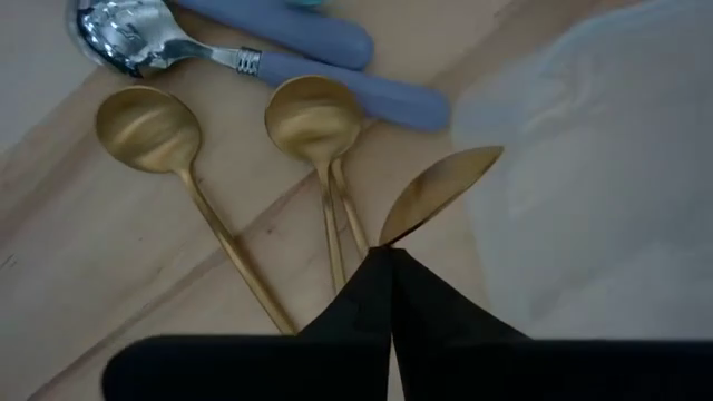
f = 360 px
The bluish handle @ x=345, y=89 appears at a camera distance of 6 inches.
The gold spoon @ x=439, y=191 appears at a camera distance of 4 inches.
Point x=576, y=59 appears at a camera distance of 6 inches.
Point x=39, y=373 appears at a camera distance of 7 inches.
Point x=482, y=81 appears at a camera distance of 6 inches.
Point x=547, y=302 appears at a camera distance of 7 inches.
